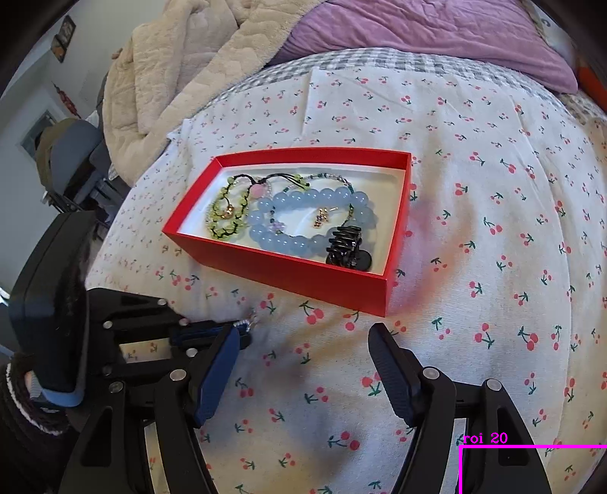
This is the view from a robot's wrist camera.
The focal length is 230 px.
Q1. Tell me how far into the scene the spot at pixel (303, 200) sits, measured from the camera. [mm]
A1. 155

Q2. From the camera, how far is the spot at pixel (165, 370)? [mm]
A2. 115

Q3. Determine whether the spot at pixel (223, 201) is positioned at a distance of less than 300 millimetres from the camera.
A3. Yes.

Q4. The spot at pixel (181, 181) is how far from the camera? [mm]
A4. 310

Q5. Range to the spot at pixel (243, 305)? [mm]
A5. 176

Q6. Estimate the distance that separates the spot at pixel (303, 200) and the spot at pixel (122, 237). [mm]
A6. 400

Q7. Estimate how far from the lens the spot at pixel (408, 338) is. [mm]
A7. 123

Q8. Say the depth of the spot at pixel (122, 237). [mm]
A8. 349

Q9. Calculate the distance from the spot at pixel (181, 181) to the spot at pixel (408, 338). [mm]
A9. 359

